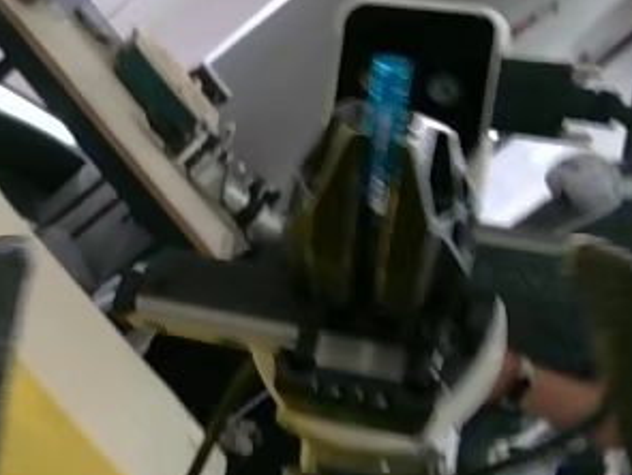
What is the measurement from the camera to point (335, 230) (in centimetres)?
18.0

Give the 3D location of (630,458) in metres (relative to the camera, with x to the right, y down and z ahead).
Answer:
(0.034, 0.024, 0.097)

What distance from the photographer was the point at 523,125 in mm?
235

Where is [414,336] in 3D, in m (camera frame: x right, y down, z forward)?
(0.023, 0.024, 0.207)

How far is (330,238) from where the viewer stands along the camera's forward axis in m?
0.182

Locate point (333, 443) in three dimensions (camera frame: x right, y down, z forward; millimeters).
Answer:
(4, 58, 241)

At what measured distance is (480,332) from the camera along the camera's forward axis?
0.702 feet

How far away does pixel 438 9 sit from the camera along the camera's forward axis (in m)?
0.233

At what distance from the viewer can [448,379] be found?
0.701ft

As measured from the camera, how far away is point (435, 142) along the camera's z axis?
19.4cm

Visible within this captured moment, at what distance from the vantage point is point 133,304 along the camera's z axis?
195mm

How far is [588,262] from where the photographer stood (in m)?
0.105
